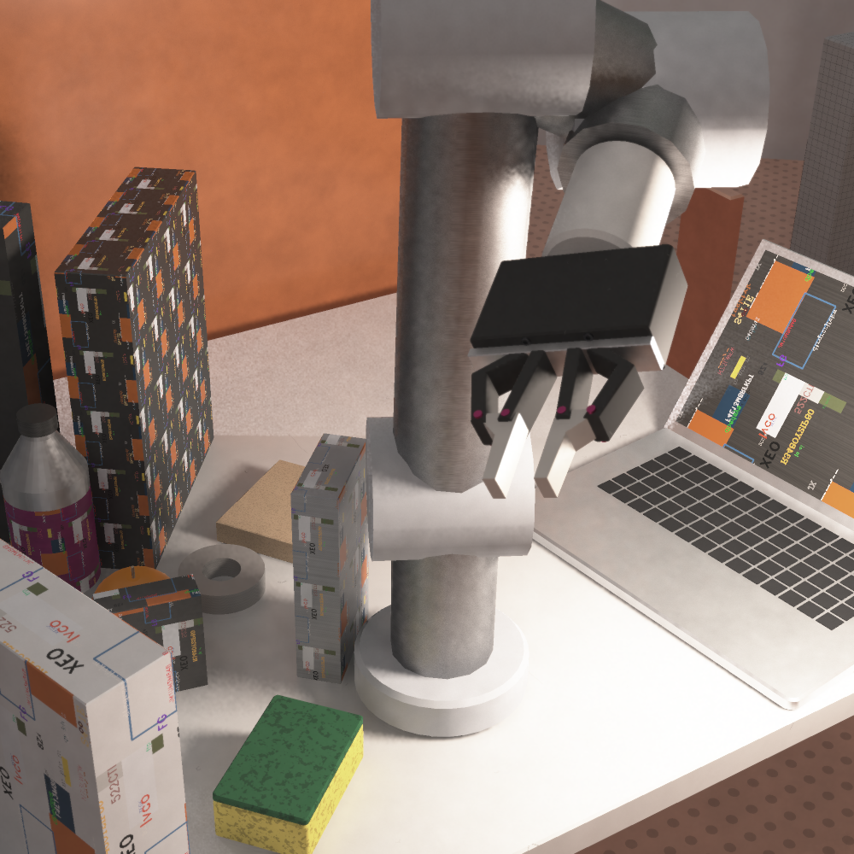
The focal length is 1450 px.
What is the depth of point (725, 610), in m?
1.181
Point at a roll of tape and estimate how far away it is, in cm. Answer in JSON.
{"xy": [226, 565], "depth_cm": 122.1}
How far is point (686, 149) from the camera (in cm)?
79.2
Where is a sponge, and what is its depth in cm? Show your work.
Position in the image: (289, 776)
Edge pixels: (251, 844), (323, 706)
Size in the image = √((323 − 251)² + (844 − 706)²) = 156 px
Real size ≈ 11.1 cm
Distance = focal length × real size / size in the image = 1450 × 11.1 / 156 = 103.2 cm
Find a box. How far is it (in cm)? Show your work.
Position in the image: (330, 557)
Edge pixels: (326, 434), (334, 682)
Size in the image = √((334 − 326)² + (682 − 434)²) = 248 px
Real size ≈ 19.1 cm
Distance = focal length × real size / size in the image = 1450 × 19.1 / 248 = 111.7 cm
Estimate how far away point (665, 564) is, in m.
1.232
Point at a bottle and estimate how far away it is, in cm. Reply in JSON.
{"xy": [51, 500], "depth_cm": 112.2}
